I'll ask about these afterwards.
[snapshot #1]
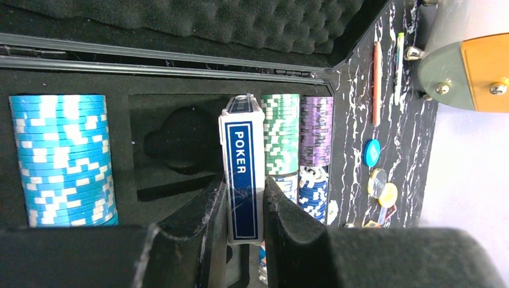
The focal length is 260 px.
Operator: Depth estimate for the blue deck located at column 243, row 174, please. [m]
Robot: 0.120
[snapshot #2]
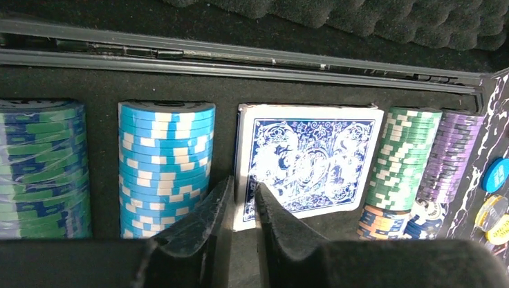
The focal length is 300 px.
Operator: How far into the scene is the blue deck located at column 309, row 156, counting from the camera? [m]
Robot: 0.160
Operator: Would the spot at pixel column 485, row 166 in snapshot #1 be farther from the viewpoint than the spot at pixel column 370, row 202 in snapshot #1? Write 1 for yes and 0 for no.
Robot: 1
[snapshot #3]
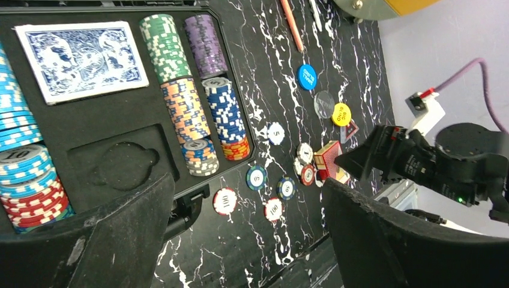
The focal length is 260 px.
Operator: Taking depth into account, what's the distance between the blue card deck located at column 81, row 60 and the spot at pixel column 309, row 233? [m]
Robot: 0.450
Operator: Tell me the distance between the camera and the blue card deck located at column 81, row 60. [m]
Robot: 0.233
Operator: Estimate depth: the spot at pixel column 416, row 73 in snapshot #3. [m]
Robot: 0.710
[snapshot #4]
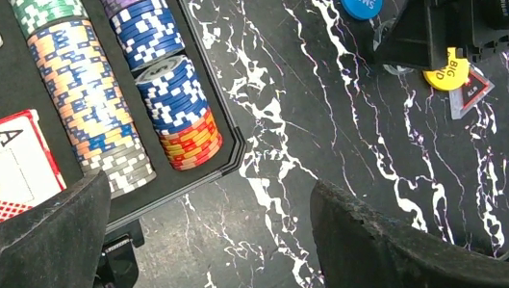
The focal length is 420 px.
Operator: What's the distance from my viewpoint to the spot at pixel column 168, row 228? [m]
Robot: 0.316
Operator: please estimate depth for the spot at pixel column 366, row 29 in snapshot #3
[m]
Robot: 0.661
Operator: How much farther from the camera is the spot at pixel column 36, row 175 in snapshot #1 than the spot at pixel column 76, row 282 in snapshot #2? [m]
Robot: 0.087
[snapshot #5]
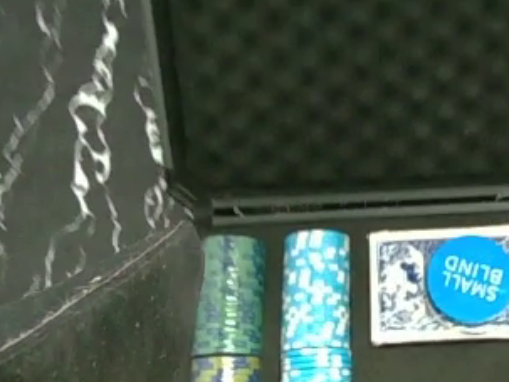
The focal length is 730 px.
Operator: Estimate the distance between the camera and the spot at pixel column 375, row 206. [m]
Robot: 0.448
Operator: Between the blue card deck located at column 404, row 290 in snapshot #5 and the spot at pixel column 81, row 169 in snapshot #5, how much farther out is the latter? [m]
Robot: 0.143
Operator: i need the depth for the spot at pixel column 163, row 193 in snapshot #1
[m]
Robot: 0.173
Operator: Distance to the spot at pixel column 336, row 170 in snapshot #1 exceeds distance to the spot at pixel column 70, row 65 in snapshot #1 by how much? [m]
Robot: 0.272
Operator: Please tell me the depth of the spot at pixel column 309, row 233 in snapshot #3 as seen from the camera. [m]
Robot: 0.499
